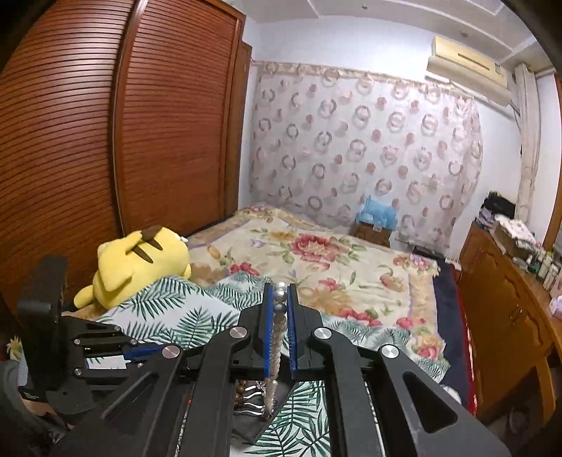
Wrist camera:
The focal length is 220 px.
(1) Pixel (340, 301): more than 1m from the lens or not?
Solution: No.
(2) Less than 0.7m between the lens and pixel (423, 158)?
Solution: No.
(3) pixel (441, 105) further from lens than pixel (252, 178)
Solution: No.
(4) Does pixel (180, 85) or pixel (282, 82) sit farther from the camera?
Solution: Pixel (282, 82).
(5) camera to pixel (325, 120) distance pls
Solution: 1.77m.
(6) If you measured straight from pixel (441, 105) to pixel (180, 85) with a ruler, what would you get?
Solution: 2.00m.
